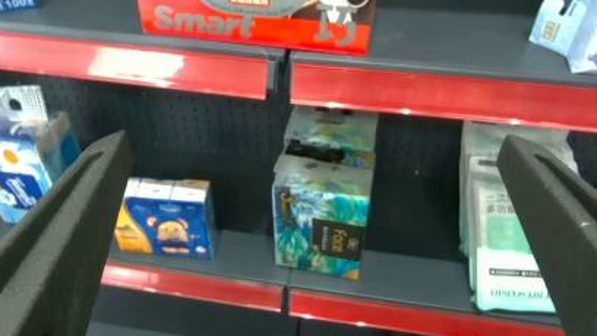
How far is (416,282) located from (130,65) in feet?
1.720

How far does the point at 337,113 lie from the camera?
737 millimetres

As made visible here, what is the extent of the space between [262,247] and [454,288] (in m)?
0.305

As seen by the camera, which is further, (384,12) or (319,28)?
(384,12)

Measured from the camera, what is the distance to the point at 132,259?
753 mm

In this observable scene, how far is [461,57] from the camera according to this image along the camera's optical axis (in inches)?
18.79

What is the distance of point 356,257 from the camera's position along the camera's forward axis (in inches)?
27.84

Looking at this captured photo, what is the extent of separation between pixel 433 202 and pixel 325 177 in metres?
0.325

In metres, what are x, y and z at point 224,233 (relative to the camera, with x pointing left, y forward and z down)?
(0.122, 0.808, 0.110)

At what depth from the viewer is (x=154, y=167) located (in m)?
0.914

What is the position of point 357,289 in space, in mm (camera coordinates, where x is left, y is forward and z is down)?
(-91, 735, 186)

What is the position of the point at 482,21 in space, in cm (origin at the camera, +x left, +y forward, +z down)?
(-20.4, 54.0, -16.3)

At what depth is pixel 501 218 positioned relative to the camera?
2.410 ft

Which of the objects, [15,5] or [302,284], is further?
[302,284]

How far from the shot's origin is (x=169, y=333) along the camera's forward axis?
103.2 cm

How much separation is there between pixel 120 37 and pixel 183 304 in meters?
0.744

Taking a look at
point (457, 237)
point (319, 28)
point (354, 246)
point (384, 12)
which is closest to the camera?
point (319, 28)

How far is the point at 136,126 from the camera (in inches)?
36.77

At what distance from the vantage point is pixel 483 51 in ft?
1.596

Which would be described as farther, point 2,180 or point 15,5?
point 2,180

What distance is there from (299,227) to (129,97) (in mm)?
435

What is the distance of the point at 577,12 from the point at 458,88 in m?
0.131

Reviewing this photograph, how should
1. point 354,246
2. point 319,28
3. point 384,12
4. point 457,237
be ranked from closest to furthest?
point 319,28, point 384,12, point 354,246, point 457,237
